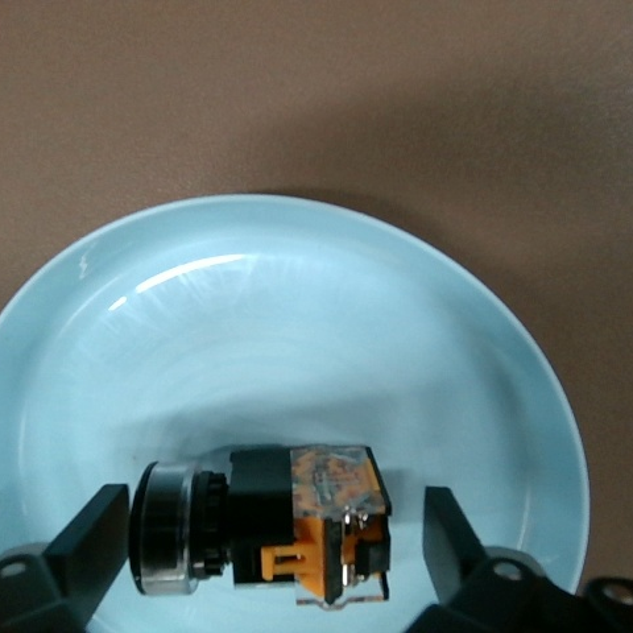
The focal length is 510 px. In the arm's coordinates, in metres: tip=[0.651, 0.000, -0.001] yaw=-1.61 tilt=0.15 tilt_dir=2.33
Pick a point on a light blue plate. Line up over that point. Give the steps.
Light blue plate: at (280, 331)
Spot straight below the gripper: (276, 515)
Offset right in the image ≈ 0.004 m
Offset up in the image ≈ 0.062 m
Image right, in the arm's axes = (cos(yaw), sin(yaw)) = (cos(-1.61), sin(-1.61)) = (-0.039, -0.999)
Image up, in the arm's axes = (-sin(yaw), cos(yaw)) = (0.999, -0.039)
Move = offset right × image right + offset up × image up = 0.004 × (-0.039, -0.999) + 0.062 × (0.999, -0.039) = (0.062, -0.006) m
New position = tip + move = (0.651, 0.000) + (0.062, -0.006) = (0.713, -0.006) m
Distance to move = √(0.062² + (-0.006)²) = 0.062 m
Lined up already (within 0.02 m)? 0.062 ≥ 0.02, so no
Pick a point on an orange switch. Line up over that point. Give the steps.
Orange switch: at (301, 526)
Spot straight below the gripper: (276, 515)
Offset right in the image ≈ 0.012 m
Offset up in the image ≈ 0.017 m (measured in the arm's xy plane; from this camera angle, the point appears below the landing spot)
Image right, in the arm's axes = (cos(yaw), sin(yaw)) = (cos(-1.61), sin(-1.61)) = (-0.039, -0.999)
Image up, in the arm's axes = (-sin(yaw), cos(yaw)) = (0.999, -0.039)
Move = offset right × image right + offset up × image up = 0.012 × (-0.039, -0.999) + 0.017 × (0.999, -0.039) = (0.017, -0.013) m
New position = tip + move = (0.651, 0.000) + (0.017, -0.013) = (0.668, -0.013) m
Distance to move = √(0.017² + (-0.013)²) = 0.021 m
Lined up already (within 0.02 m)? 0.021 ≥ 0.02, so no
